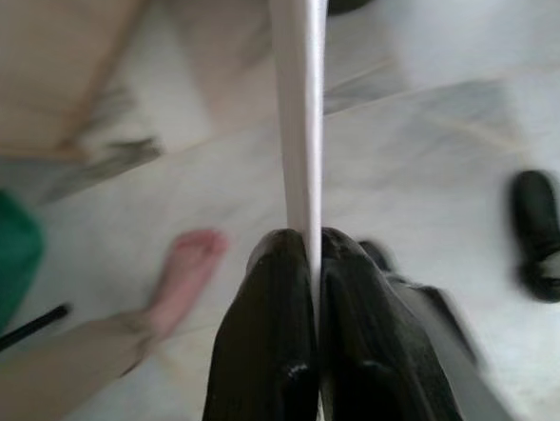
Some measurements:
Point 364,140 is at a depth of 623 millimetres.
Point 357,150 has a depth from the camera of 627 millimetres.
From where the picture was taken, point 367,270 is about 71 millimetres away.
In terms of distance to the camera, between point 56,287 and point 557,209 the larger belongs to point 56,287.
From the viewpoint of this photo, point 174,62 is 779 millimetres away.
